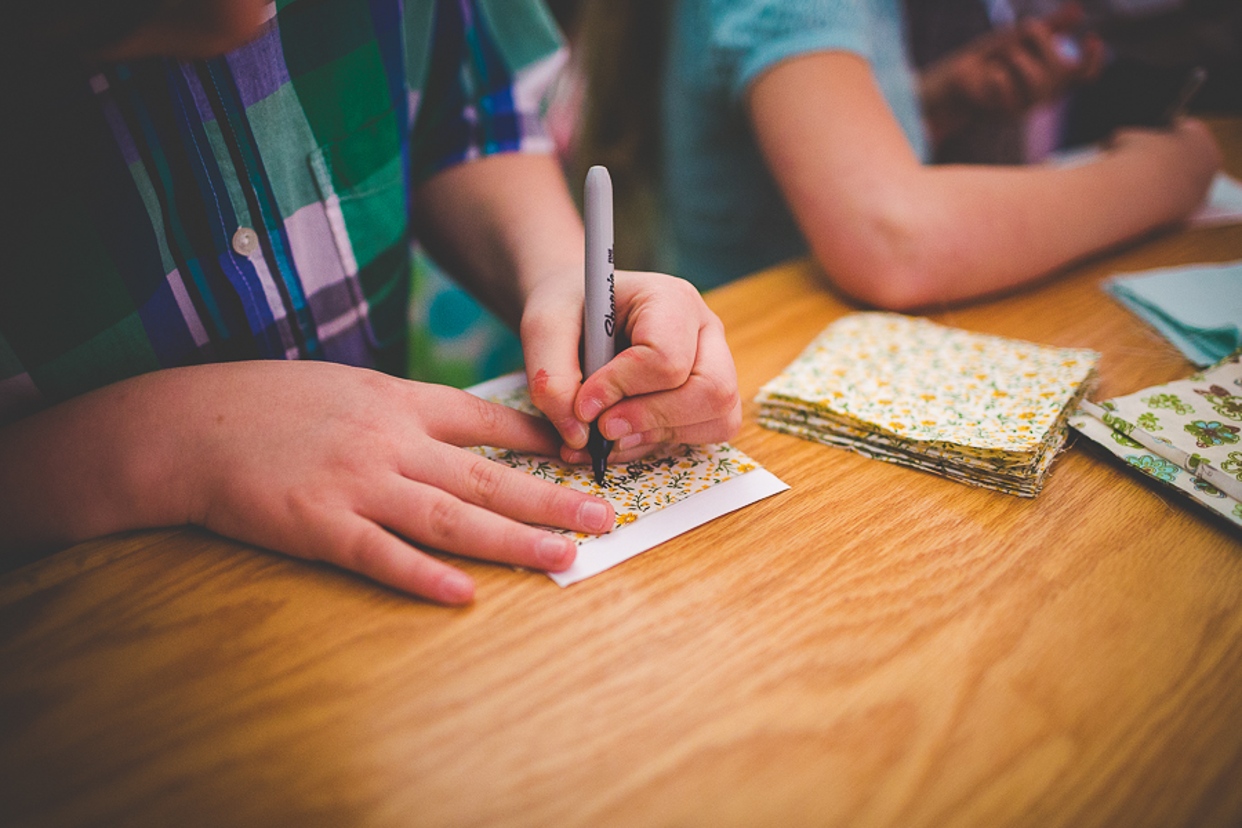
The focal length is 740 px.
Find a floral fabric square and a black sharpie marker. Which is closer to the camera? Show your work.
Floral fabric square: pixel (933, 399), depth ≈ 33.9 cm
Black sharpie marker: pixel (599, 301), depth ≈ 29.2 cm
Depths: 29.2 < 33.9
Closer to the camera: black sharpie marker
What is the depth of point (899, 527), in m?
0.285
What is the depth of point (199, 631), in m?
0.250
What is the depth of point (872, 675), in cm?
23.3
